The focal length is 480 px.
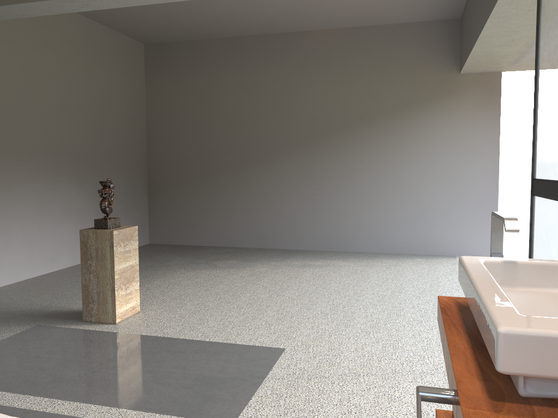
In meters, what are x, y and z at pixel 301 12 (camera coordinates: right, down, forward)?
(0.26, -2.29, 5.78)

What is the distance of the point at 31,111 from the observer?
16.7ft

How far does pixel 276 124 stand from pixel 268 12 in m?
1.54

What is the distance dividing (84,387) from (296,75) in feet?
16.6

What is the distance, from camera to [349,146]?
6.50m

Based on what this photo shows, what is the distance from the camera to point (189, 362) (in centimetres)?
286

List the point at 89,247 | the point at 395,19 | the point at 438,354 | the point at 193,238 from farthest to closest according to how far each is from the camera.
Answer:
the point at 193,238, the point at 395,19, the point at 89,247, the point at 438,354

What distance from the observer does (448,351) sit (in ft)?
3.89

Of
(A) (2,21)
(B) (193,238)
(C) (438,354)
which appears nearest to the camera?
(C) (438,354)

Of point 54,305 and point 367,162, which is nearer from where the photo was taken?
point 54,305

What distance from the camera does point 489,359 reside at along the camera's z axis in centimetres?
110

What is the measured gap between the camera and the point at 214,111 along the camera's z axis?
275 inches

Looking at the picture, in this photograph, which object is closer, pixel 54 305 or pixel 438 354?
pixel 438 354

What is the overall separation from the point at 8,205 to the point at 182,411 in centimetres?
351

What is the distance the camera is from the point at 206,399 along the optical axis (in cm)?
240

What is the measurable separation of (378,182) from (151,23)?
11.8 ft

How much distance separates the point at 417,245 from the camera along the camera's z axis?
6.37m

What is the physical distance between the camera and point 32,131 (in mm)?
5103

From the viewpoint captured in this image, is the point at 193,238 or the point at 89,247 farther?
the point at 193,238

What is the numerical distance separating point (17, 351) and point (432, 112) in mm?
5238

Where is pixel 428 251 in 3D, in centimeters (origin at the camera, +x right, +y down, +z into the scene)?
(196, 62, 633)

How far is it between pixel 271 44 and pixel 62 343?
4881 millimetres

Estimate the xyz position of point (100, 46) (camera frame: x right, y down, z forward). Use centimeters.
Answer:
(-228, -202, 619)
